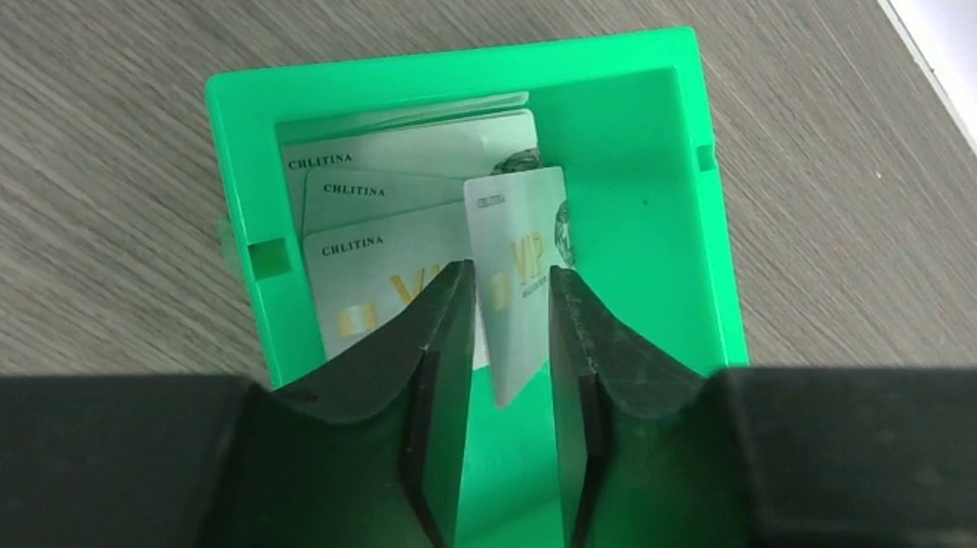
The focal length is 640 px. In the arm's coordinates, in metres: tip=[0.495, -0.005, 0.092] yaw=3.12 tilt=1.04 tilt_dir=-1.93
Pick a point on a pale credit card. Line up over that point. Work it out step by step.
Pale credit card: pixel (518, 202)
Spot straight below the gripper: (475, 280)
Error right in the image ~ 0.020 m
Error up in the image ~ 0.021 m
Image right, in the arm's axes = (cos(yaw), sin(yaw)) = (cos(3.12), sin(3.12)) = (-1.000, 0.022)
Image up, in the arm's axes = (-sin(yaw), cos(yaw)) = (-0.022, -1.000)
Move = error right * image right + error up * image up = 0.020 * (-1.000, 0.022) + 0.021 * (-0.022, -1.000) = (-0.020, -0.021) m
Target = tip + move = (0.495, -0.005) + (-0.020, -0.021) = (0.475, -0.026) m
Distance to move = sqrt((-0.020)**2 + (-0.021)**2) = 0.029 m
Lined up already (within 0.02 m)? 0.029 >= 0.02, so no
